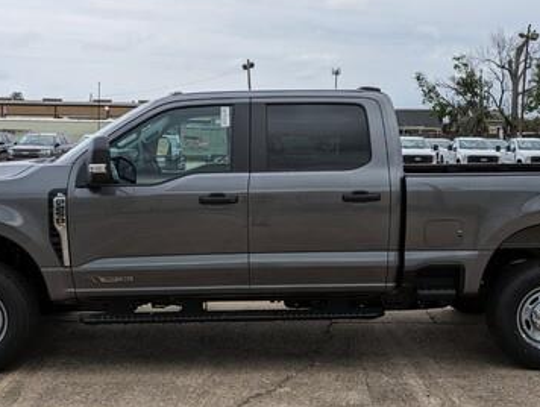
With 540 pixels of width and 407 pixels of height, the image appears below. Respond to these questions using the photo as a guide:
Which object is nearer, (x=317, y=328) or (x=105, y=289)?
(x=105, y=289)

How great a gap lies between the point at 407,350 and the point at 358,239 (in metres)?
1.32

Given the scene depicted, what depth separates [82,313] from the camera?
613 centimetres

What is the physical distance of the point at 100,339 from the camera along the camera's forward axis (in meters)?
7.10

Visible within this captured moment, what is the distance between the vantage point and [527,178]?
5.88 metres

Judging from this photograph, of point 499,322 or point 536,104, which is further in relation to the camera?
point 536,104

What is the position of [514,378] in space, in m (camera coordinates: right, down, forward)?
(1.75, 1.25, 5.86)

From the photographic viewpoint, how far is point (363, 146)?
5980 millimetres

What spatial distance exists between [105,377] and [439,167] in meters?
3.21

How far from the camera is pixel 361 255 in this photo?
232 inches

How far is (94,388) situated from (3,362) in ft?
2.40

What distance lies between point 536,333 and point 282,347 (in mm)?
2006

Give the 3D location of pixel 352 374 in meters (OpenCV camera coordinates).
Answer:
(0.60, 1.23, 5.99)

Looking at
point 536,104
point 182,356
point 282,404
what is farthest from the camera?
point 536,104

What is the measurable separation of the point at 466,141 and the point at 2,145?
24438mm

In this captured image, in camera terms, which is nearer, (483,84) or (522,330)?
(522,330)

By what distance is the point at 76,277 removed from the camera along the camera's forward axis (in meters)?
5.87

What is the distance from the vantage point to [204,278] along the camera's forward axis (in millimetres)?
5886

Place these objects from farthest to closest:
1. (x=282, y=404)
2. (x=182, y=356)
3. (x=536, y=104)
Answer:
(x=536, y=104)
(x=182, y=356)
(x=282, y=404)

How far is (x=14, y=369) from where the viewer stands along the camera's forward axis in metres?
6.13

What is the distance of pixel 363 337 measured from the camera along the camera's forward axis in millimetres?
7103

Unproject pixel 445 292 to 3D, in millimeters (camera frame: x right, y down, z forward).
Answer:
(1276, 646, 6002)

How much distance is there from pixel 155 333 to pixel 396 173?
269 centimetres
